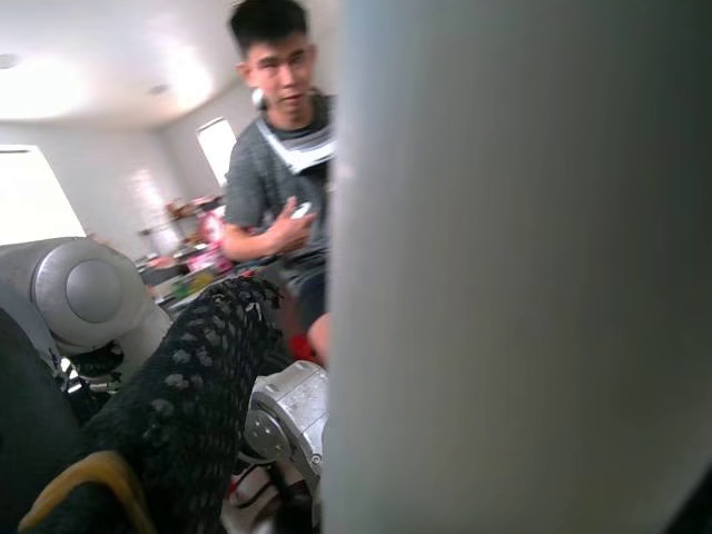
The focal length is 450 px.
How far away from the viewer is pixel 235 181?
3.550ft

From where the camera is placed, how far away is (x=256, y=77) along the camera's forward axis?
1017mm

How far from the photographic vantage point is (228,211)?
108.3cm

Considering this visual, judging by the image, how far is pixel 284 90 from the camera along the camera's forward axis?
1015 millimetres
